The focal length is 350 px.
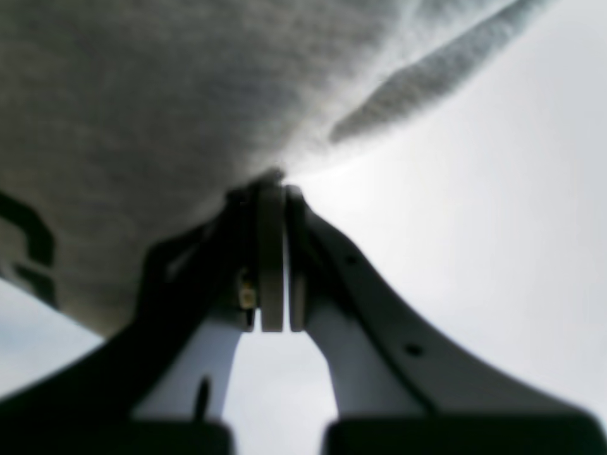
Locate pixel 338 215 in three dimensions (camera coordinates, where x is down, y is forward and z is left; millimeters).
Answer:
(-4, 116, -11)

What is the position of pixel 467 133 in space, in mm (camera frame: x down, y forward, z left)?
(-30, 114, -52)

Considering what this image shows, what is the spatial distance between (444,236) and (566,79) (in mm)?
61

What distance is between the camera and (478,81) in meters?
0.111

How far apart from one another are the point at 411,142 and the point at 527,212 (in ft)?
0.159

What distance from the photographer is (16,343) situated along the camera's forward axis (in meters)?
0.122

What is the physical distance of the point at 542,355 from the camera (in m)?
0.132

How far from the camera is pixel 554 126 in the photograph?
0.384 ft

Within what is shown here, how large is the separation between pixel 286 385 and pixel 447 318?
0.208 feet

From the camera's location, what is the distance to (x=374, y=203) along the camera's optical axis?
116 mm

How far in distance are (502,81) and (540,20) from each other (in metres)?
0.021

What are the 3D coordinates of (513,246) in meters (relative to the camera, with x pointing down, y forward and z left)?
(0.006, 0.124, -0.072)

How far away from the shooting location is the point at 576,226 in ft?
0.409

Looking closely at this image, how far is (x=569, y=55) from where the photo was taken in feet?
0.371

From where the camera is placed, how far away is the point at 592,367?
13.4 centimetres

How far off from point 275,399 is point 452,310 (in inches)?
2.84

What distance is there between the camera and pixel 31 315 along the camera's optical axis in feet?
0.395
